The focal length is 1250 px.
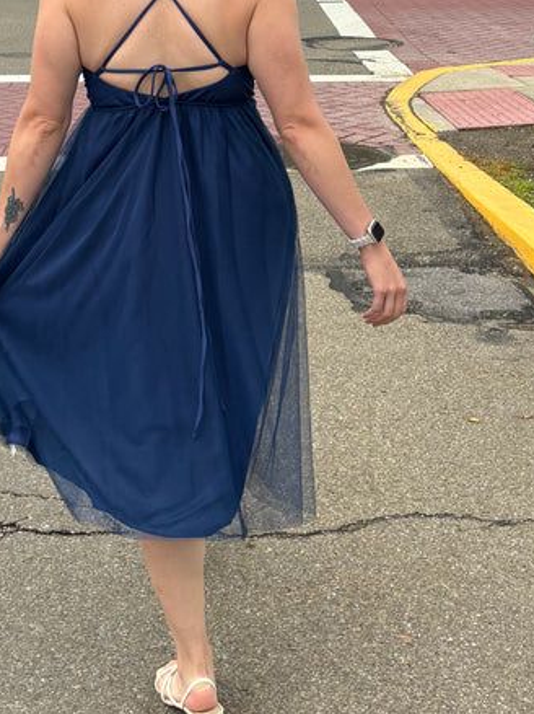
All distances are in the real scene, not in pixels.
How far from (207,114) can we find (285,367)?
0.60 meters

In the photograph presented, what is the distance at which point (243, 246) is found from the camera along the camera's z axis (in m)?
2.62

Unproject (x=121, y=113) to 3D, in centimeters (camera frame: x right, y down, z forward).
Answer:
(-30, -50, 252)

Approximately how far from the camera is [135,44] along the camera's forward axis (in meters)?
2.47

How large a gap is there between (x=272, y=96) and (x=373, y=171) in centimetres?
491

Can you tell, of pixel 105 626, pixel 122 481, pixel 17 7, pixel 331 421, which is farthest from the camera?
pixel 17 7

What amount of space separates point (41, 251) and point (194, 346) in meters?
0.38

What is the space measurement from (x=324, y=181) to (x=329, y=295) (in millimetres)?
2934

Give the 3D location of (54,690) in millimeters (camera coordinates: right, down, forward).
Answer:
(-484, 741, 2967)

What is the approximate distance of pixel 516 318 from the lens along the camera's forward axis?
17.3 ft

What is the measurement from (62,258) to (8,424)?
0.43 m

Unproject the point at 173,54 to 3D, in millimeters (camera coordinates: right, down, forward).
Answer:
(-189, -610, 2476)

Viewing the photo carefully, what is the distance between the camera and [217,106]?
255 centimetres

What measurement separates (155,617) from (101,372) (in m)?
0.85

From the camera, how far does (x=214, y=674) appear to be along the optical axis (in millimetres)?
2992

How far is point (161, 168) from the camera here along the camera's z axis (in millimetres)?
2520

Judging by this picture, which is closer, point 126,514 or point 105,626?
point 126,514

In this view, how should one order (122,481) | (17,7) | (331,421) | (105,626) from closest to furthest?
1. (122,481)
2. (105,626)
3. (331,421)
4. (17,7)

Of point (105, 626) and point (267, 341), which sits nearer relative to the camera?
point (267, 341)

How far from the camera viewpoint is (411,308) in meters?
5.36

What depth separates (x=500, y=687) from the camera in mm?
3015

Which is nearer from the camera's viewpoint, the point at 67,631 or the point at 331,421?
the point at 67,631

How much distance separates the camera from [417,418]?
4.37 meters
